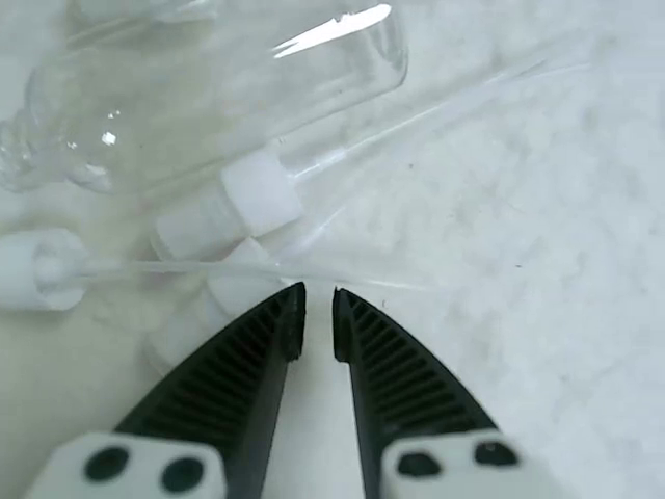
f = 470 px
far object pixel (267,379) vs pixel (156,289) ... Pixel (156,289)
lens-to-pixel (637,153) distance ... 14.6 cm
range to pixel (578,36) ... 15.1 cm
